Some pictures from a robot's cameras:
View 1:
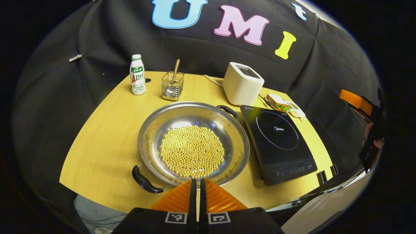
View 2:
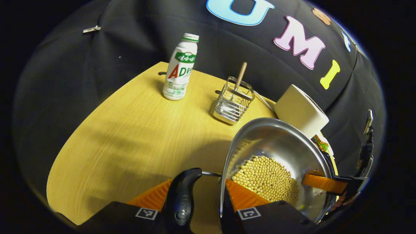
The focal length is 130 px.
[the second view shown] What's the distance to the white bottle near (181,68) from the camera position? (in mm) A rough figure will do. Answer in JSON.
{"answer_mm": 258}
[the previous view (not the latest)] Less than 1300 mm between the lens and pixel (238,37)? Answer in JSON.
{"answer": true}
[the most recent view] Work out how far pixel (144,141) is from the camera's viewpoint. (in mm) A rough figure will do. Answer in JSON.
{"answer_mm": 196}
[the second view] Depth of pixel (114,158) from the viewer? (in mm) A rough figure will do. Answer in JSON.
{"answer_mm": 147}
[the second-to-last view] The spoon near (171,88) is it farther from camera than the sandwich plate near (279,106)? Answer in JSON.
{"answer": false}
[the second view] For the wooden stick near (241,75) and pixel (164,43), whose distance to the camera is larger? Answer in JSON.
{"answer": "pixel (164,43)"}
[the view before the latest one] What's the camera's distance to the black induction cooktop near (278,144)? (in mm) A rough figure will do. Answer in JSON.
{"answer_mm": 351}
